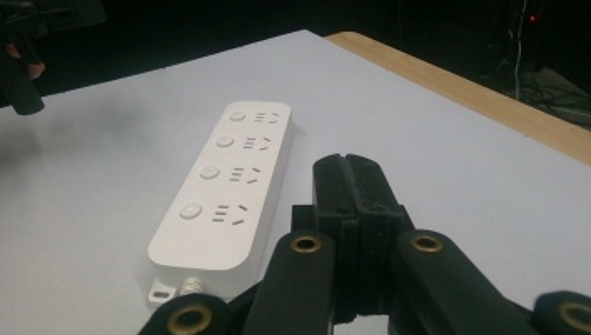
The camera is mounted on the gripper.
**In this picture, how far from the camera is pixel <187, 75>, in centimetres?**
50.7 centimetres

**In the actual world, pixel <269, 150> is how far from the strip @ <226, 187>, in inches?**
2.2 inches

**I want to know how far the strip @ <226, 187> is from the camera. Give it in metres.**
0.281 metres

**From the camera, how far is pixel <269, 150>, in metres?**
0.316 metres

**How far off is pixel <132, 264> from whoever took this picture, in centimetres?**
26.6 centimetres

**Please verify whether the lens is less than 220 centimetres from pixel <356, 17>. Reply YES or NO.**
YES

